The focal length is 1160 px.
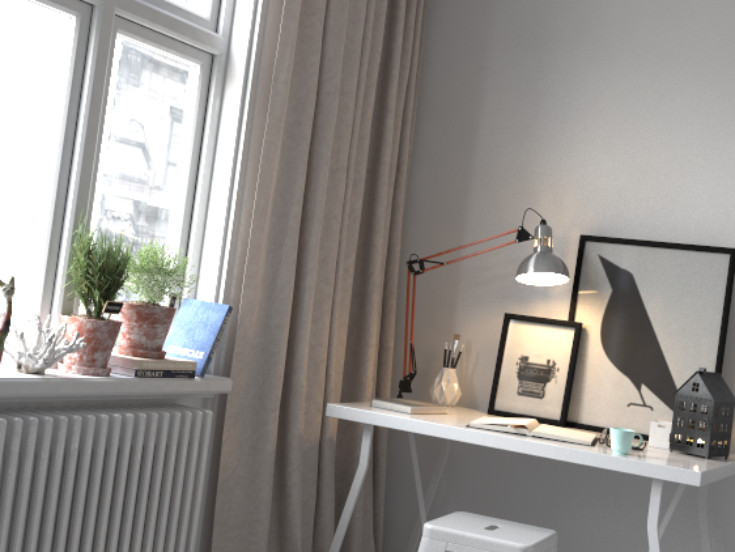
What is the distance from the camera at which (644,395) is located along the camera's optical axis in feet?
11.8

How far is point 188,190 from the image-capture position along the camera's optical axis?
3363 mm

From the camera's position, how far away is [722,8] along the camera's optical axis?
3636 millimetres

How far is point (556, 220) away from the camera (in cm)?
384

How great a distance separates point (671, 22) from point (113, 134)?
5.97ft

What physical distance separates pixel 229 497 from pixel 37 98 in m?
1.29

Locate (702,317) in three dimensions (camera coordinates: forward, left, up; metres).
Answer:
(3.53, -1.02, -0.12)

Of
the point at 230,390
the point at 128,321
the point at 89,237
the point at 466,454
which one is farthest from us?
the point at 466,454

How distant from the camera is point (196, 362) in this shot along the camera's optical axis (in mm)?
3174

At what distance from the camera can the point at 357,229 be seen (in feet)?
12.4

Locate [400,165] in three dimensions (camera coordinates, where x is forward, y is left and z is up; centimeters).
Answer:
(401, -12, 38)

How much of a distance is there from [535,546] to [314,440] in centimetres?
89

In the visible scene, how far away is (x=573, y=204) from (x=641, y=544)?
1101mm

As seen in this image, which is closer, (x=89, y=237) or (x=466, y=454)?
(x=89, y=237)

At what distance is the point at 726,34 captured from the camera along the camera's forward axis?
143 inches

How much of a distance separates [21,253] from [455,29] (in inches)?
73.7

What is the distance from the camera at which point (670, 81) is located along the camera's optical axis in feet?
12.1

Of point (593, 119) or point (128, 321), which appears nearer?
point (128, 321)

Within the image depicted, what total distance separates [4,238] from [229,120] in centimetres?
84

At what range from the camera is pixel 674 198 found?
366 centimetres

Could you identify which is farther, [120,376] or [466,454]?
[466,454]

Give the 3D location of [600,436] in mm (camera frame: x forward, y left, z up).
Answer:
(3297, -660, -453)

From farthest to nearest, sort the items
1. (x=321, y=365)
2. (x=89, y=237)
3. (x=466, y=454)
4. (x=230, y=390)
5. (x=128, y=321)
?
(x=466, y=454) > (x=321, y=365) > (x=230, y=390) > (x=128, y=321) > (x=89, y=237)
